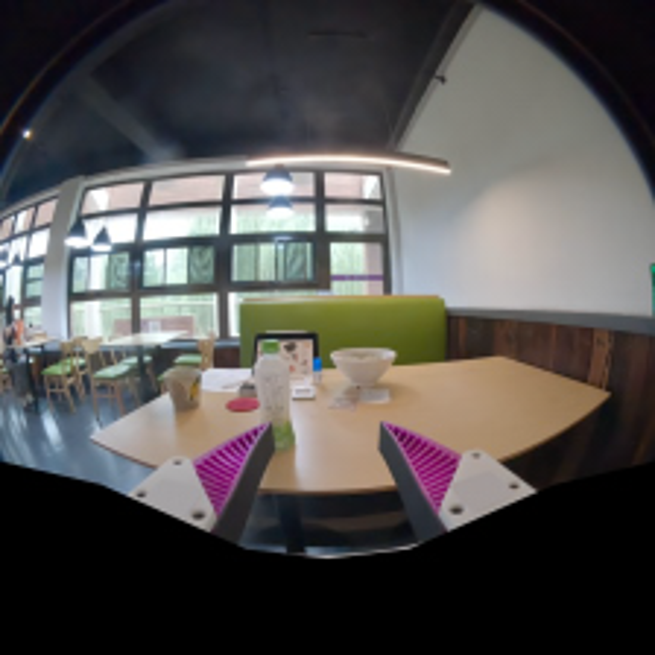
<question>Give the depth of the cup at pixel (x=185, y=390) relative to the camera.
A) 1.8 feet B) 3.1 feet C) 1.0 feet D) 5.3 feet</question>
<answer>A</answer>
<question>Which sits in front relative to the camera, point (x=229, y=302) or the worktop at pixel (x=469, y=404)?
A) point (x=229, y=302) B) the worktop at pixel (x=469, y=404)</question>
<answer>B</answer>
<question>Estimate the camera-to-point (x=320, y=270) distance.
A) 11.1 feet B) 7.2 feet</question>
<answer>A</answer>
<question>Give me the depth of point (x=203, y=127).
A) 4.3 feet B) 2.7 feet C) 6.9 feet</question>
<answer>C</answer>
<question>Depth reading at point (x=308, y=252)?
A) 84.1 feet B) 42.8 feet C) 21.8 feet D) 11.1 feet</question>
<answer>D</answer>
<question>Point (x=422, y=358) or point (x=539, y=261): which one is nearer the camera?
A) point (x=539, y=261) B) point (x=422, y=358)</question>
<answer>A</answer>
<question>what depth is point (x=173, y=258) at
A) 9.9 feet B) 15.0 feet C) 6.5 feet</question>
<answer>A</answer>
